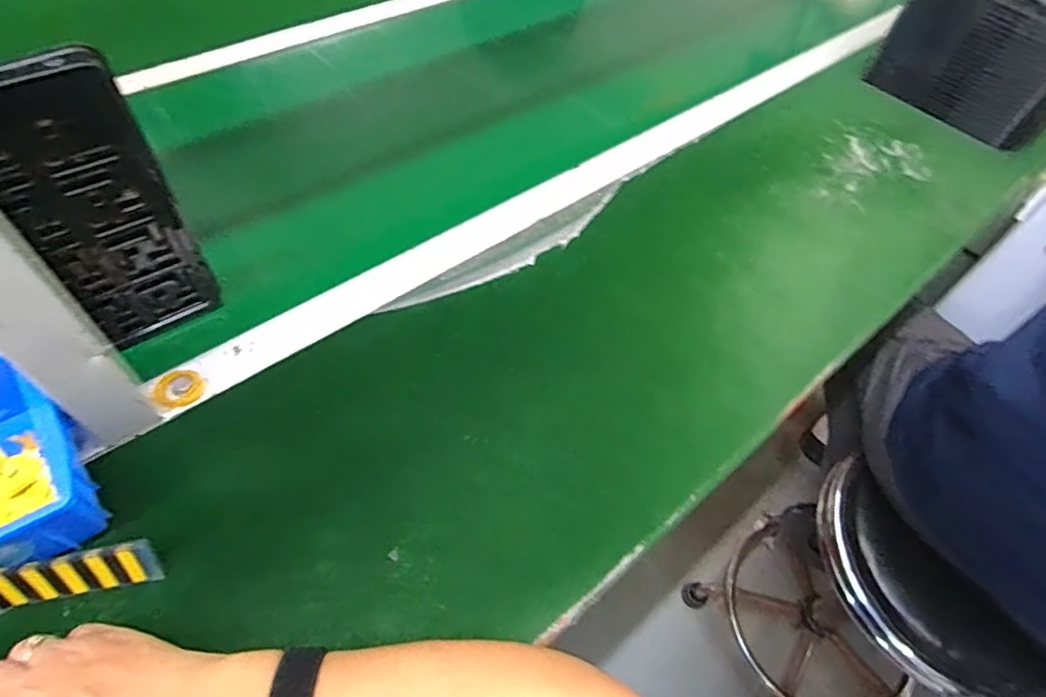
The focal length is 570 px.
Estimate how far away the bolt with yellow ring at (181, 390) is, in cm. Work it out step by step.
Endpoints: (149, 390), (205, 390)
Real size ~ 4.4 cm
Size in pixels = 205 - 149 = 56 px
Depth = focal length * real size / size in pixels = 570 * 4.4 / 56 = 44.8 cm
